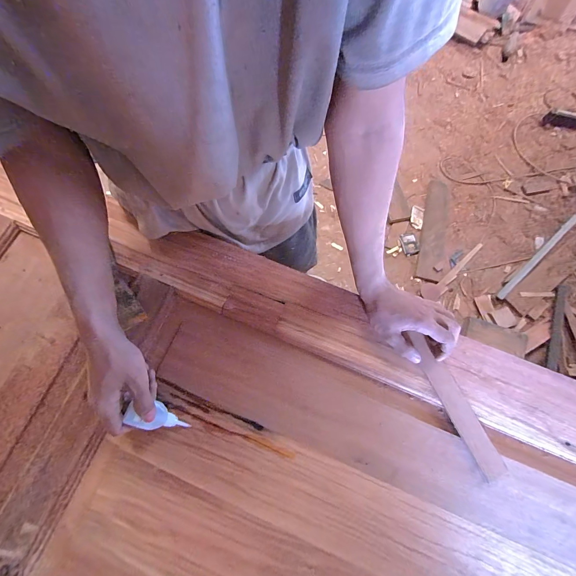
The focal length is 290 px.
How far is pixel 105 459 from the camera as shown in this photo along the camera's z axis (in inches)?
15.59

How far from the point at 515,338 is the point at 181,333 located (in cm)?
60.8

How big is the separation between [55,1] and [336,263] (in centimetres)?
130.4

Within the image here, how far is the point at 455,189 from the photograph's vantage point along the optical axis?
1.57m

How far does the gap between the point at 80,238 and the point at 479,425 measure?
580mm

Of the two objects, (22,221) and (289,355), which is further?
(22,221)

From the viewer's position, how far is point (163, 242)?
18.71 inches

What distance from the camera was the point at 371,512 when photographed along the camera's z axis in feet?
1.24

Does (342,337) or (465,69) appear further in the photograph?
(465,69)

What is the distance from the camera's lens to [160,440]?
15.75 inches

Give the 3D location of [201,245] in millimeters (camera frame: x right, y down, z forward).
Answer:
(-145, -71, 480)

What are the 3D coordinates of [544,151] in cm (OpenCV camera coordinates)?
(149.2, -79.8, 167.3)

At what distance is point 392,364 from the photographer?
16.75 inches

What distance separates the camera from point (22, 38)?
18.8 centimetres

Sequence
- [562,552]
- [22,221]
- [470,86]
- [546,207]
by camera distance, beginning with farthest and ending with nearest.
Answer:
[470,86] → [546,207] → [22,221] → [562,552]

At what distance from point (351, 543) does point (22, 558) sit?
16.47 inches

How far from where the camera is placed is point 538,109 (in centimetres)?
177.1

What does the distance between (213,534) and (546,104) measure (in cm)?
262.0

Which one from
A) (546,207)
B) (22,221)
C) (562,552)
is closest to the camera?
(562,552)

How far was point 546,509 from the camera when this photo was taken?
1.256ft

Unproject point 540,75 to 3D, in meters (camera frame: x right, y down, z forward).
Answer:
(1.622, -1.362, 1.844)

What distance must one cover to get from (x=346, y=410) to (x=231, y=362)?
182 mm
